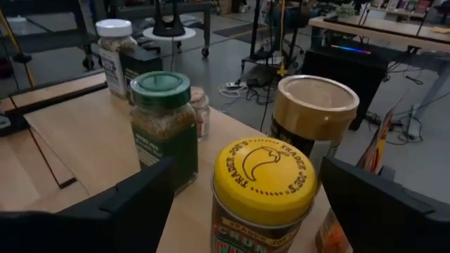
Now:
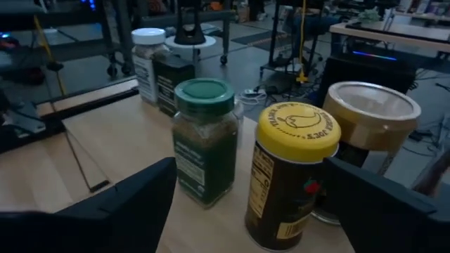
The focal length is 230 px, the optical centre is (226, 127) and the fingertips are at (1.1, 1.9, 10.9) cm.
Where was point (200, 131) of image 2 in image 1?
[157, 123]
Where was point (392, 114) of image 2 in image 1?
[333, 105]
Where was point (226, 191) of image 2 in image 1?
[189, 182]
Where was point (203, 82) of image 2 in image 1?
[160, 75]
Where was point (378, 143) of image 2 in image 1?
[321, 133]
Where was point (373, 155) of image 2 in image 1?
[318, 145]
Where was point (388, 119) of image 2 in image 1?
[328, 111]
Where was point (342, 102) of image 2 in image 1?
[288, 95]
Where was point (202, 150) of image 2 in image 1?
[158, 141]
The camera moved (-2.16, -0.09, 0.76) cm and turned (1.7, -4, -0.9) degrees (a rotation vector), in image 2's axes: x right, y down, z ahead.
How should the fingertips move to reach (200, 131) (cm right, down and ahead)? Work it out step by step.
Same point in image 1: (157, 123)
Lens distortion: small
With the camera's turn undone = (157, 123) rotated by (-1.7, 4, 0.9) degrees = (174, 129)
Parallax in x = 174 - 200 = -26 px
Pixels from centre = 174 - 226 = -52 px
Depth = (focal length * move right - pixels from centre * move ahead) / parallax = (230 * (-2.16) - (-52) * 0.76) / (-26) = (-496.8 - (-39.52)) / (-26) = -457.28 / (-26) = 17.6 cm
Right of the camera = (x - centre x) * depth / focal length = (200 - 226) * 17.6 / 230 = -2.0 cm
Down from the camera = (y - centre y) * depth / focal length = (131 - 127) * 17.6 / 230 = 0.3 cm
From the fingertips = (right, down, depth) - fingertips = (-2.0, 0.3, 17.6) - (1.1, 1.9, 10.9) = (-3.1, -1.6, 6.7) cm
Would closing now pinch that exact spot? no
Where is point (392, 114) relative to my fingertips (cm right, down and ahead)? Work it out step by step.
Same point in image 1: (333, 105)
Lens distortion: small
With the camera's turn undone = (333, 105) rotated by (-1.7, 4, 0.9) degrees = (353, 113)
Parallax in x = 353 - 392 = -39 px
Pixels from centre = 353 - 226 = 127 px
Depth = (focal length * move right - pixels from centre * move ahead) / parallax = (230 * (-2.16) - 127 * 0.76) / (-39) = (-496.8 - 96.52) / (-39) = -593.32 / (-39) = 15.2 cm
Right of the camera = (x - centre x) * depth / focal length = (392 - 226) * 15.2 / 230 = 11.0 cm
Down from the camera = (y - centre y) * depth / focal length = (114 - 127) * 15.2 / 230 = -0.9 cm
From the fingertips = (right, down, depth) - fingertips = (11.0, -0.9, 15.2) - (1.1, 1.9, 10.9) = (9.9, -2.8, 4.3) cm
Would closing now pinch that exact spot? no
